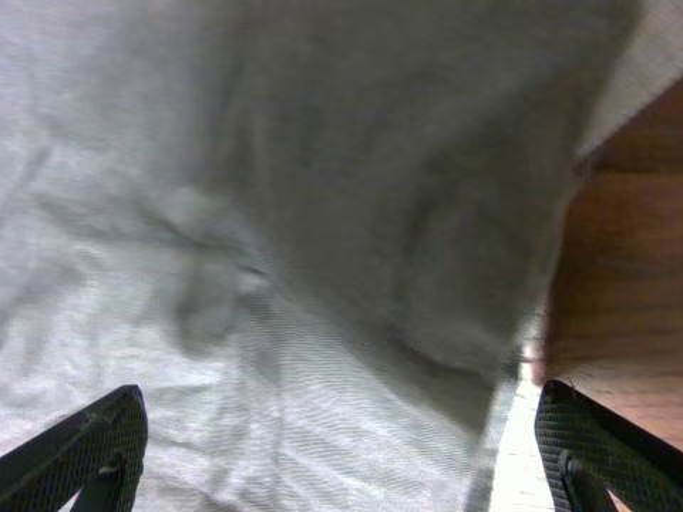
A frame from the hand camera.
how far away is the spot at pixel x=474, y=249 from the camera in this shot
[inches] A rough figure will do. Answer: About 4 inches
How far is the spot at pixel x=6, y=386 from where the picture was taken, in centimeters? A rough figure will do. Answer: About 14 centimeters
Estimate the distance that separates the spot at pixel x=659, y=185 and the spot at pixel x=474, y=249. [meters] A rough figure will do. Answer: About 0.03 meters
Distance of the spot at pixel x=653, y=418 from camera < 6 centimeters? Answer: No
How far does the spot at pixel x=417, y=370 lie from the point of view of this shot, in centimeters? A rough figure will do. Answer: About 11 centimeters
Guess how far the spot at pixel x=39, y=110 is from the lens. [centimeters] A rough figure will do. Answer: About 11 centimeters
